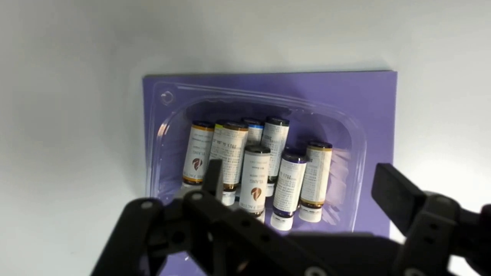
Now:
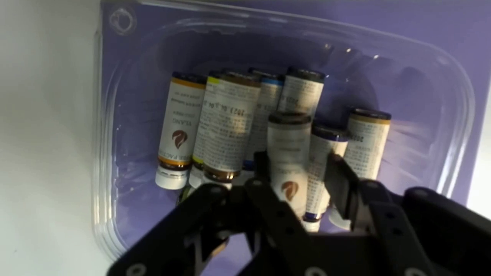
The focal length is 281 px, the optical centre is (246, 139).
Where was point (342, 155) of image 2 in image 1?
[303, 171]
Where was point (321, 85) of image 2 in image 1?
[286, 127]
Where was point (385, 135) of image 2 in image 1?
[329, 157]
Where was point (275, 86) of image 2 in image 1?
[258, 129]
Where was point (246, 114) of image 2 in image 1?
[237, 147]
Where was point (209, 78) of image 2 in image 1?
[216, 125]
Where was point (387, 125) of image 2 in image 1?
[329, 151]
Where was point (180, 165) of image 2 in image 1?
[197, 181]
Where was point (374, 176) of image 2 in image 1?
[324, 184]
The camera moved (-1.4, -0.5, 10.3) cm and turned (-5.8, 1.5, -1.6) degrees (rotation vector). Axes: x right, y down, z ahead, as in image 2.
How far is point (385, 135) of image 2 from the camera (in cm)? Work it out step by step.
Same point in image 1: (329, 157)
Lens distortion: small
Without the rotation = (329, 157) rotated by (5.8, -1.5, 1.6) degrees = (321, 131)
Parallax in x = 321 - 385 = -64 px
Pixels from centre = 321 - 246 = 75 px
Depth = (focal length * move right - pixels from centre * move ahead) / parallax = (281 * (-1.4) - 75 * 10.3) / (-64) = (-393.4 - 772.5) / (-64) = -1165.9 / (-64) = 18.2 cm
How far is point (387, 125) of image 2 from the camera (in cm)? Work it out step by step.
Same point in image 1: (329, 151)
Lens distortion: small
Without the rotation = (329, 151) rotated by (5.8, -1.5, 1.6) degrees = (321, 125)
Parallax in x = 321 - 387 = -66 px
Pixels from centre = 321 - 246 = 75 px
Depth = (focal length * move right - pixels from centre * move ahead) / parallax = (281 * (-1.4) - 75 * 10.3) / (-66) = (-393.4 - 772.5) / (-66) = -1165.9 / (-66) = 17.7 cm
